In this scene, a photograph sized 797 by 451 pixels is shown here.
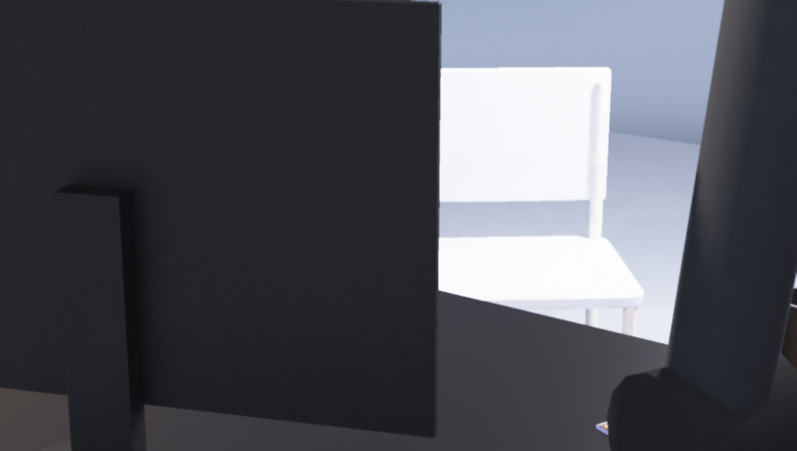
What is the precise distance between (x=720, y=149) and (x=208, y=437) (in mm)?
613

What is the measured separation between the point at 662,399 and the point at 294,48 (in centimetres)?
36.6

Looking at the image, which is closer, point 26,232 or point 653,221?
point 26,232

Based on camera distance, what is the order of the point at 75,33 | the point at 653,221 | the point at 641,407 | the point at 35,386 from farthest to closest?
1. the point at 653,221
2. the point at 35,386
3. the point at 75,33
4. the point at 641,407

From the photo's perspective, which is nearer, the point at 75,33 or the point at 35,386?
the point at 75,33

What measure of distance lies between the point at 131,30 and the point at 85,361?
0.878 ft

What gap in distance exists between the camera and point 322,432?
52.79 inches

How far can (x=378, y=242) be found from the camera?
1.069 meters

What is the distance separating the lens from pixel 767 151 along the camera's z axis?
35.76 inches

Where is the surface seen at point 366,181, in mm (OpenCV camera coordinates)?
(-24, -33, 1058)

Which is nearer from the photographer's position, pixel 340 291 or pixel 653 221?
pixel 340 291

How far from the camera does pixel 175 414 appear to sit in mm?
1380

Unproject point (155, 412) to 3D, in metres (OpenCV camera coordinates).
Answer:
(-0.237, 0.182, 1.386)

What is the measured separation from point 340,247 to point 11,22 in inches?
12.22

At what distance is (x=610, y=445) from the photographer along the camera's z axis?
3.429 ft

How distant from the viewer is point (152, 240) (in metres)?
1.119

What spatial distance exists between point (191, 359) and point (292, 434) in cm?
22.7

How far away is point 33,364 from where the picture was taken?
3.873 ft

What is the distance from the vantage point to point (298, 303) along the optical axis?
110.0cm

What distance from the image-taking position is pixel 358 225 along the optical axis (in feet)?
3.508

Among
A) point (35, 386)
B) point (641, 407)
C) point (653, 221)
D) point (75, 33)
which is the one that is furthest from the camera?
point (653, 221)

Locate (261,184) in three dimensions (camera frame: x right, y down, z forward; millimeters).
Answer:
(-104, -31, 1081)

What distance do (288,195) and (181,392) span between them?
0.644 feet
